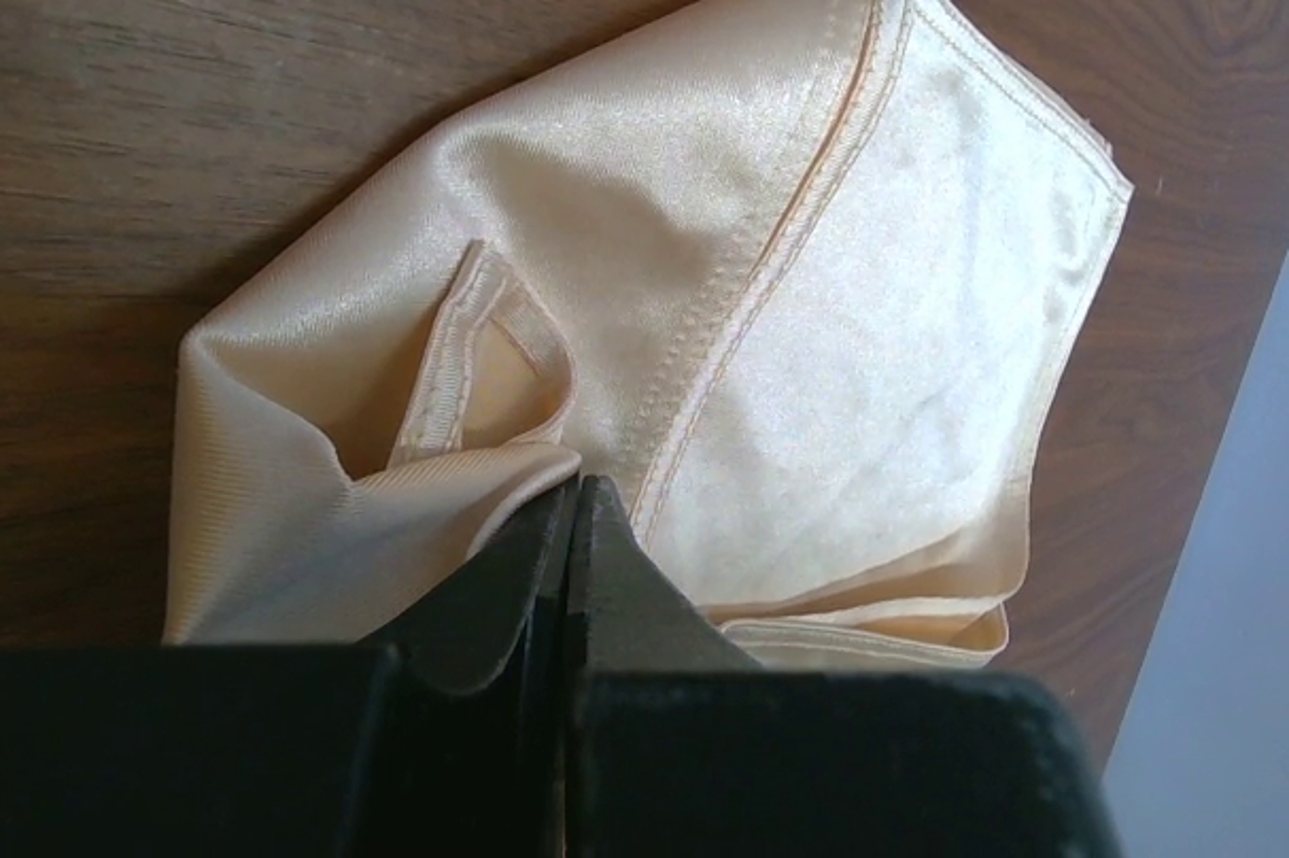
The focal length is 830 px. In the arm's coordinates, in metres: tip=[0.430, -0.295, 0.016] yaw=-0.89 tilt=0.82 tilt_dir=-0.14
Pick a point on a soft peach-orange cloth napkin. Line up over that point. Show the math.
Soft peach-orange cloth napkin: at (759, 264)
Going straight down, the gripper lands at: (555, 477)
Gap right in the image ~ 0.042 m
Gap up in the image ~ 0.036 m
Image right, in the arm's axes = (cos(yaw), sin(yaw)) = (cos(-0.89), sin(-0.89)) = (0.629, -0.777)
Image up, in the arm's axes = (-sin(yaw), cos(yaw)) = (0.777, 0.629)
Move = gap right * image right + gap up * image up = 0.042 * (0.629, -0.777) + 0.036 * (0.777, 0.629) = (0.054, -0.010) m
New position = tip + move = (0.430, -0.295) + (0.054, -0.010) = (0.484, -0.305) m
Distance to move = sqrt(0.054**2 + (-0.010)**2) = 0.055 m
Already lined up (within 0.02 m)? 0.055 >= 0.02, so no
